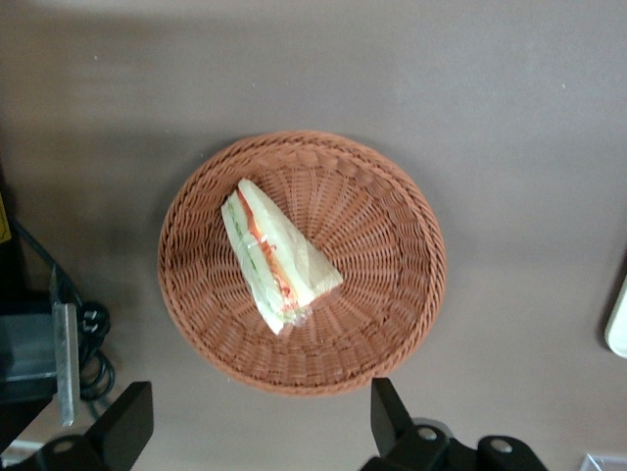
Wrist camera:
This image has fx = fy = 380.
The z-distance from the camera to the round reddish-brown wicker basket @ [382, 226] is 40.7 cm.
The distance from the sandwich @ [279, 257] to the round reddish-brown wicker basket @ [382, 226] is 13.2 cm.
From point [230, 180] to point [110, 138] it is 14.0 cm.
The sandwich @ [279, 257] appears at a camera distance of 33.0 cm.
The distance between the lens and point [104, 27] is 36.4 cm.
The camera sees point [349, 189] at a depth of 39.7 cm.
The scene depth at point [110, 138] is 39.8 cm.
